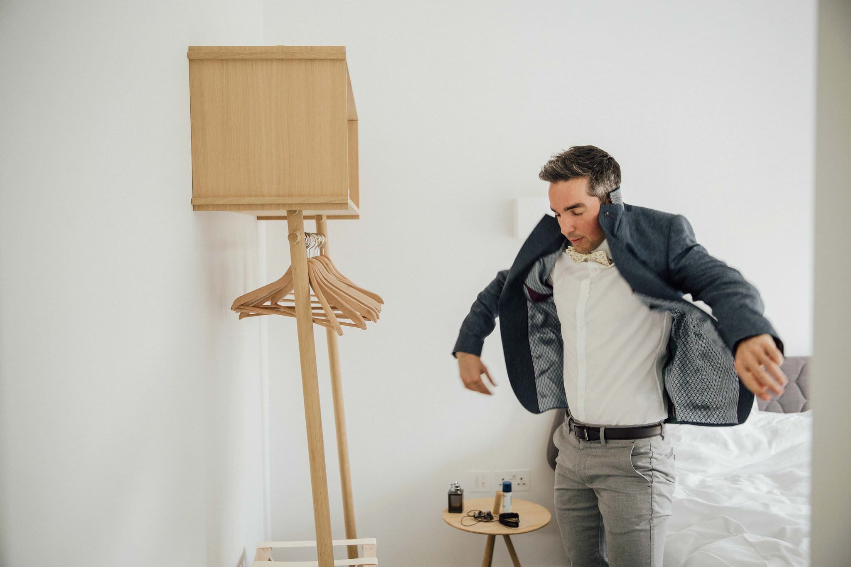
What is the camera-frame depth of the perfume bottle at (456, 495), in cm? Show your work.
Opposite edges: (455, 481), (455, 513)
Actual size across the line of sight: about 13.4 cm
Size in the image = 513 - 481 = 32 px
Focal length: about 560 px
Distance = focal length * actual size / size in the image = 560 * 13.4 / 32 = 234.5 cm
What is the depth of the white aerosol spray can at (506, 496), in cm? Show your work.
Opposite edges: (506, 480), (506, 512)
Actual size across the line of sight: about 13.4 cm
Size in the image = 512 - 480 = 32 px
Distance = focal length * actual size / size in the image = 560 * 13.4 / 32 = 234.5 cm
